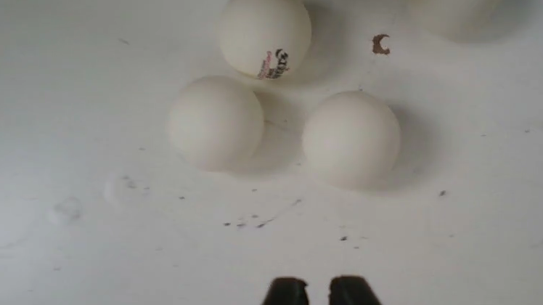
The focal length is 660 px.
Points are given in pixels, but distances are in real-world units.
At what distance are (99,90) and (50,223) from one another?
0.063 meters

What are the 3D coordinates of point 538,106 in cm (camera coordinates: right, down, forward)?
(11.8, -2.0, 28.7)

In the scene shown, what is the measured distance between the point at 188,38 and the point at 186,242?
94mm

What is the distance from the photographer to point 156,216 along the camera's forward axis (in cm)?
29.1

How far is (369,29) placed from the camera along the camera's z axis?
0.299 metres

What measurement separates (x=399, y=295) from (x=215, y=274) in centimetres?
7.9

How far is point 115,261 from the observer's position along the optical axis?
0.289 m

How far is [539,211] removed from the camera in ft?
0.917

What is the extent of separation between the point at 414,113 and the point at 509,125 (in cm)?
4.2

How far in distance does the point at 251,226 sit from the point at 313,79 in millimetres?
71

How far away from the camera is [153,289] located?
0.286 m

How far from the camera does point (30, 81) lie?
1.011ft

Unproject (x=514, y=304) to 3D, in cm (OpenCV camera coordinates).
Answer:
(10.2, 6.4, 27.4)

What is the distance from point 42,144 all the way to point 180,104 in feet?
0.249

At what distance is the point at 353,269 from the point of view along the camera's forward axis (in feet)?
0.923

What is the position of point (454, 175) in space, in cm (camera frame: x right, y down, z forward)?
(8.0, 1.0, 28.5)

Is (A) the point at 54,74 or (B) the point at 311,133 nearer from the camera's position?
(B) the point at 311,133

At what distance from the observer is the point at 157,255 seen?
288 mm

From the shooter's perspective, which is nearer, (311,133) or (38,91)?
(311,133)

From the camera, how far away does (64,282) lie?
0.290 metres
